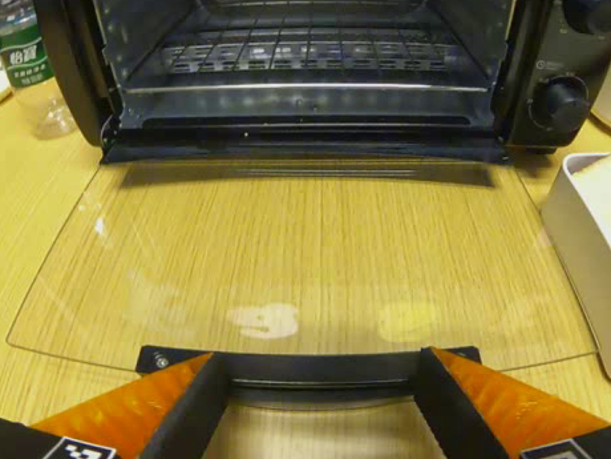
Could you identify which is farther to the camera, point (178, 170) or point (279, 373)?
point (178, 170)

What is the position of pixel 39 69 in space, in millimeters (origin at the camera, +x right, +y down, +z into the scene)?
(-205, -128, 254)

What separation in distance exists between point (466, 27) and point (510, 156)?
11.4 cm

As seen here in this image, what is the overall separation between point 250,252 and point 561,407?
0.17 meters

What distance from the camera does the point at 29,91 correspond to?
0.864 feet

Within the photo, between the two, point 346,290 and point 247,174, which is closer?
point 346,290

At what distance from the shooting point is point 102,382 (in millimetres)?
176

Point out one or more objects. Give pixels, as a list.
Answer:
- glass door (296, 266)

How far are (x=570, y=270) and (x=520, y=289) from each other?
0.03 metres

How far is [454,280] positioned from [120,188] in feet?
0.71

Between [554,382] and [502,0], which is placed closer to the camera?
[554,382]

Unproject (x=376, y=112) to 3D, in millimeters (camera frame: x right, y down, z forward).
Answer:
(45, -83, 255)

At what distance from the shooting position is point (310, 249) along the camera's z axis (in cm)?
22.6

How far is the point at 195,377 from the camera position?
0.14 metres

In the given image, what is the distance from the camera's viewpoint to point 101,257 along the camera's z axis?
0.741 ft

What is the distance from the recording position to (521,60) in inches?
7.84

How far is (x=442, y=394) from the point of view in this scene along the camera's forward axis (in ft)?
0.40

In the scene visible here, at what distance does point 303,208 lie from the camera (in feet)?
0.81
